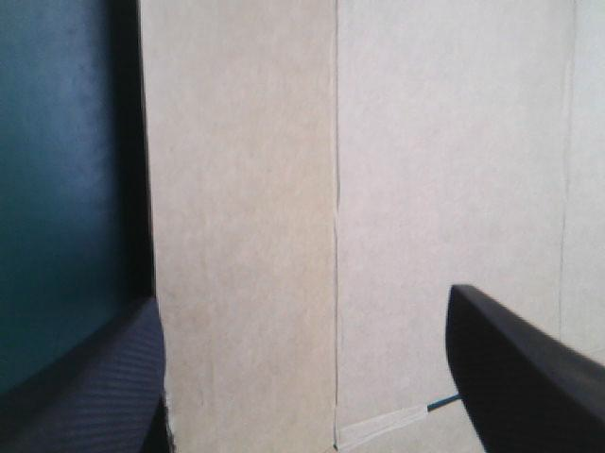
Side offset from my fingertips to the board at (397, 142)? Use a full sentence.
The horizontal offset in the image from the tool tip to the board at (397, 142) is 49 mm to the right.

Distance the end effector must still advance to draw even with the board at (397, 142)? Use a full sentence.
The forward offset of the board at (397, 142) from the gripper's fingertips along the tool axis is 131 mm.

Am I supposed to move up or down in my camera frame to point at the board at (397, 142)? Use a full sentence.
For the jaws to point directly at the board at (397, 142), the camera frame direction is up.

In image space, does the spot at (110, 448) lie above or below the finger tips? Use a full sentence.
In the frame, the spot at (110, 448) is below the finger tips.

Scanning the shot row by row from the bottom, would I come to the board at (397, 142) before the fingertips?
No.

